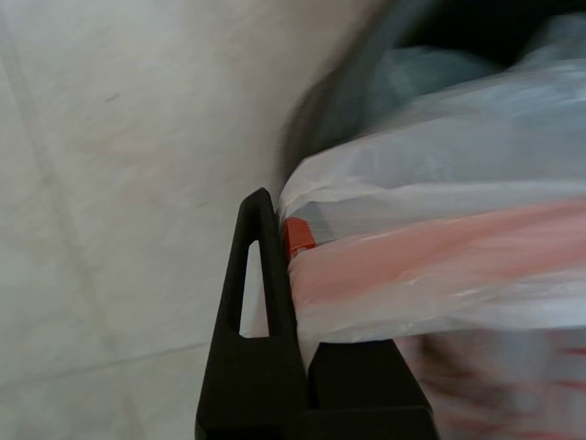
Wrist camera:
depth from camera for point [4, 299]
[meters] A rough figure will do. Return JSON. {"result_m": 0.40}
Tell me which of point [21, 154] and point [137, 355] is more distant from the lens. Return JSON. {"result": "point [137, 355]"}
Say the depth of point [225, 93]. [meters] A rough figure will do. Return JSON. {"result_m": 0.38}
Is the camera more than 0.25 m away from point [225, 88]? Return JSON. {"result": true}
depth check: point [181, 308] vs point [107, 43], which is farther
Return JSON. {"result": "point [181, 308]"}
